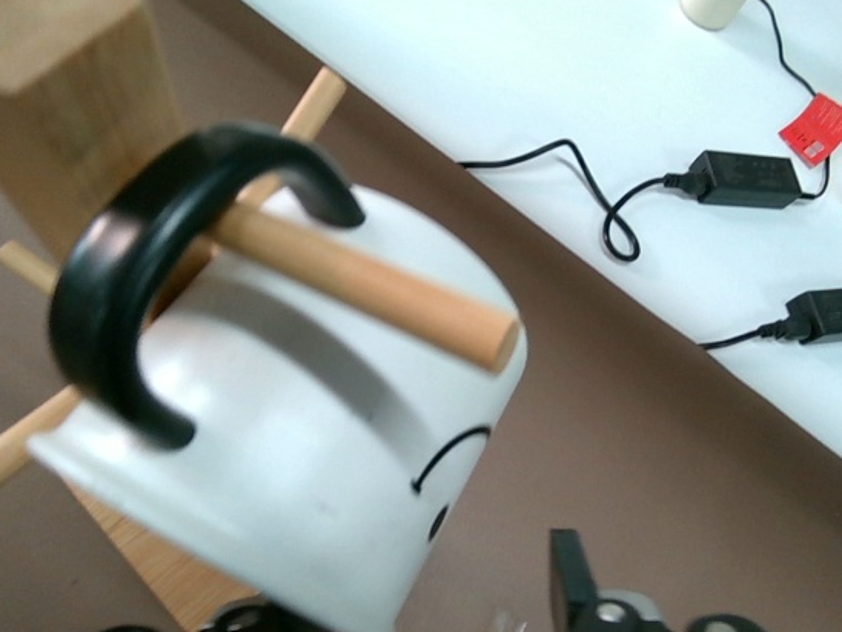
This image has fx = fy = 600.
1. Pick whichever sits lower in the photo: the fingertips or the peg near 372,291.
the fingertips
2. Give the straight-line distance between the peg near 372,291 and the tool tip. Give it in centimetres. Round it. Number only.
10
